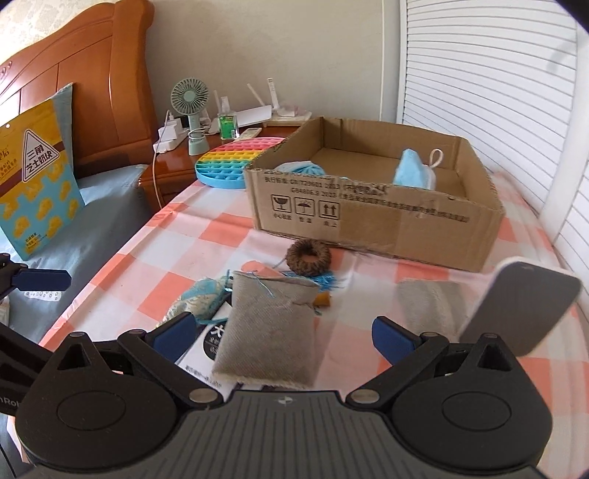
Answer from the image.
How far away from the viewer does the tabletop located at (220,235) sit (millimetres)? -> 316 millimetres
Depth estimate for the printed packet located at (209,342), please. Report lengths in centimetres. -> 18.7 centimetres
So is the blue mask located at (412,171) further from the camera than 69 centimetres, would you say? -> No
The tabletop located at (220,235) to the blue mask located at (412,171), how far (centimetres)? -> 24.0 centimetres
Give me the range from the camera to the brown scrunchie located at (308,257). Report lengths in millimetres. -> 273 millimetres
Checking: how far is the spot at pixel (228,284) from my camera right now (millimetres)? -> 225 millimetres
